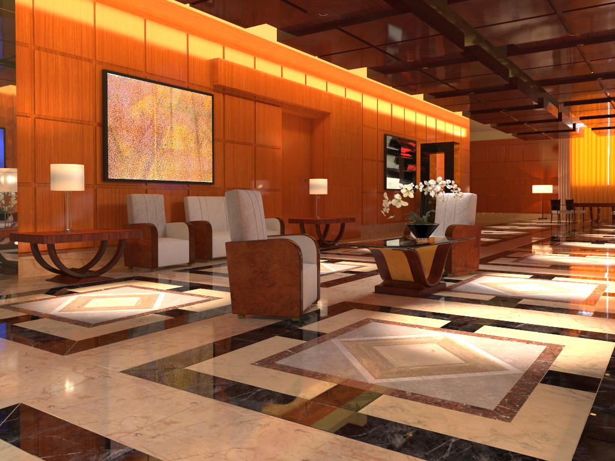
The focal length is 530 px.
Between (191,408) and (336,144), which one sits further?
(336,144)

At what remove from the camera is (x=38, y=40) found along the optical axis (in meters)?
6.23

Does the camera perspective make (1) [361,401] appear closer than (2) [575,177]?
Yes

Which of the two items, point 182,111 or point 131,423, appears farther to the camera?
point 182,111

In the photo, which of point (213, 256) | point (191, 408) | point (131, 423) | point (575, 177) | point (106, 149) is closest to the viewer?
point (131, 423)

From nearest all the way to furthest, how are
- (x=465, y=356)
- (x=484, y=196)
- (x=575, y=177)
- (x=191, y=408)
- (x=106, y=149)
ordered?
(x=191, y=408), (x=465, y=356), (x=106, y=149), (x=575, y=177), (x=484, y=196)

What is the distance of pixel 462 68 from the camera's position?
970 cm

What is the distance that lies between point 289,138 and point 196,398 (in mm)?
8914

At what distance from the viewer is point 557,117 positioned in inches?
616

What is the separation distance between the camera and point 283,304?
12.6 ft

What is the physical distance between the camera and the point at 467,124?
63.9ft

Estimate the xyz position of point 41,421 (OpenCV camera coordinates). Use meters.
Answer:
(-1.06, 0.85, 2.12)

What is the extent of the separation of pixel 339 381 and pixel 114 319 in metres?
2.10

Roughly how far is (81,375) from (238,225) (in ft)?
5.32

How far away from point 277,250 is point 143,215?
3.63 metres

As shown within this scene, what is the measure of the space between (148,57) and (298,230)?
4.98 m

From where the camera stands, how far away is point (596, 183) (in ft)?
75.3

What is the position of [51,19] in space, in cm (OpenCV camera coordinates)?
(-306, -227, 636)

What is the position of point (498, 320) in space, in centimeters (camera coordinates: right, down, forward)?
(139, 81, 387)

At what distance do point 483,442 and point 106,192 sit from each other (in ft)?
20.1

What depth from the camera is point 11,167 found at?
593 centimetres

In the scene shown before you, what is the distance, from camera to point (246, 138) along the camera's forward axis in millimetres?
9303

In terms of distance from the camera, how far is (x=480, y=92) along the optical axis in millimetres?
12044
